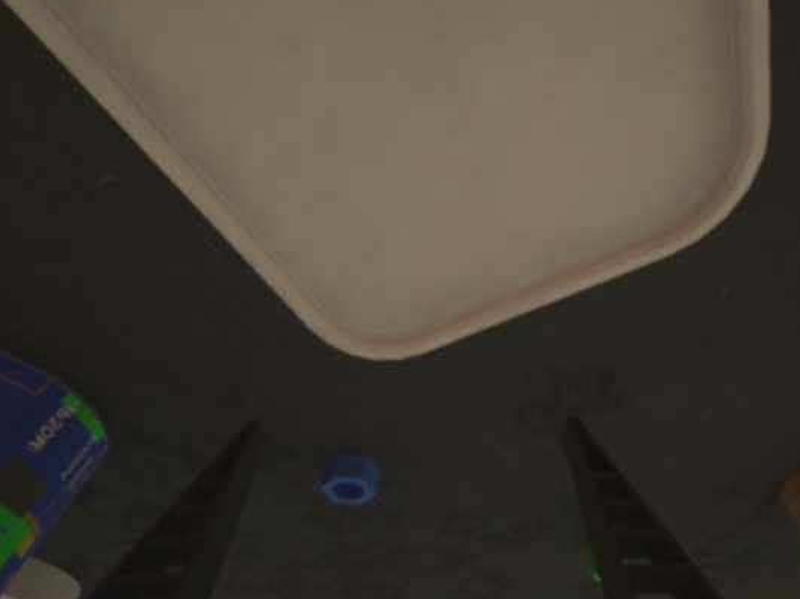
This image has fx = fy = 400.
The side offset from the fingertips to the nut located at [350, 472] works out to 26mm left.
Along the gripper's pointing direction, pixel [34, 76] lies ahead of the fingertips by 8mm.
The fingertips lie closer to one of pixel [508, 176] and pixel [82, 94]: pixel [508, 176].
